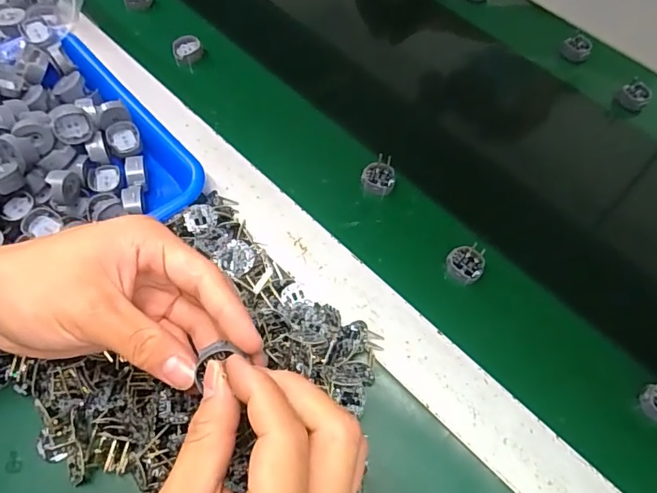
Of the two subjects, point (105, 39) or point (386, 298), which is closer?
point (386, 298)

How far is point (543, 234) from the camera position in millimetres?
762

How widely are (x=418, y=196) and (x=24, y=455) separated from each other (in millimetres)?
347

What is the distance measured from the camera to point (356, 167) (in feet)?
1.44

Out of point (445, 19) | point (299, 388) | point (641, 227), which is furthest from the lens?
point (641, 227)

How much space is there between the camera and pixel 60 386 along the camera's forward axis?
1.043ft

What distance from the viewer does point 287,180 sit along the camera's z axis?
43.7cm

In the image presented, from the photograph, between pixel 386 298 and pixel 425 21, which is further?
pixel 425 21

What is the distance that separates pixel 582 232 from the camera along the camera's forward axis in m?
0.73

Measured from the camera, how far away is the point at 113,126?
40.8 cm

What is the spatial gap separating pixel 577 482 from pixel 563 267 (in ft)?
1.54

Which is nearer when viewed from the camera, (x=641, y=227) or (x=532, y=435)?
(x=532, y=435)

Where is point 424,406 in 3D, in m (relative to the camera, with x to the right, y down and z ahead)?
(0.067, 0.111, 0.339)

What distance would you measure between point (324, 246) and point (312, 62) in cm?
55.6

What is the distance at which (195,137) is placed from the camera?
44.6 cm

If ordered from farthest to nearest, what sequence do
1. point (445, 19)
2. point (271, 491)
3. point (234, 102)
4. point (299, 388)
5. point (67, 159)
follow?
point (445, 19), point (234, 102), point (67, 159), point (299, 388), point (271, 491)

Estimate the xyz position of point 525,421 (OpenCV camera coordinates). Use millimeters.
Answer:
(135, 120, 335)

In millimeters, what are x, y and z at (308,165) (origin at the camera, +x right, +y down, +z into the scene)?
(-18, -74, 445)

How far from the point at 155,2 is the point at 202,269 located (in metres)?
0.44

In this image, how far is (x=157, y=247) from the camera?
0.24 metres

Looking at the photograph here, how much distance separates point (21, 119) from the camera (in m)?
0.38

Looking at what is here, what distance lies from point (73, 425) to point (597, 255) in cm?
68.3

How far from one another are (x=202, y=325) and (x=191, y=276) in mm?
38
